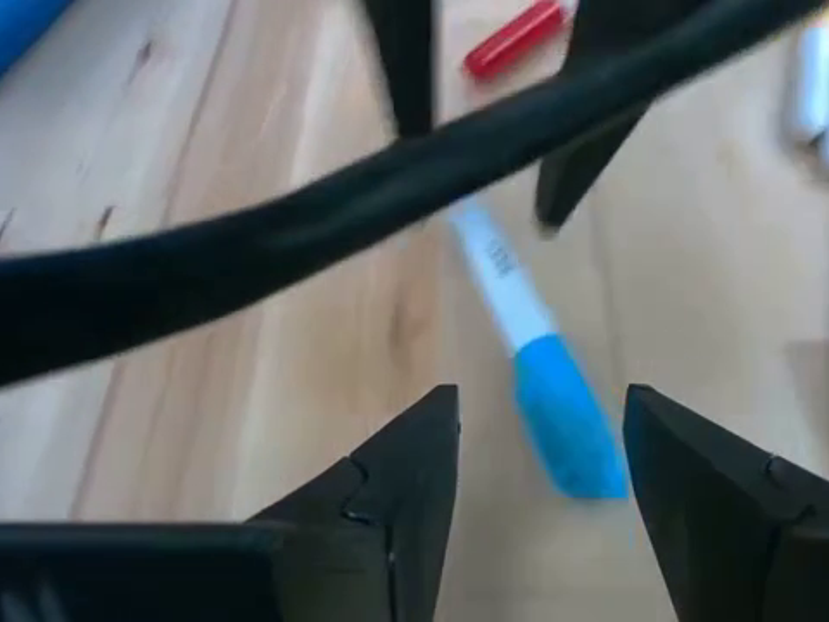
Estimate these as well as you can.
Q: How far forward until the jaws are level with the blue-capped white marker at (x=534, y=370), in cm? Just the number.
A: 1.7
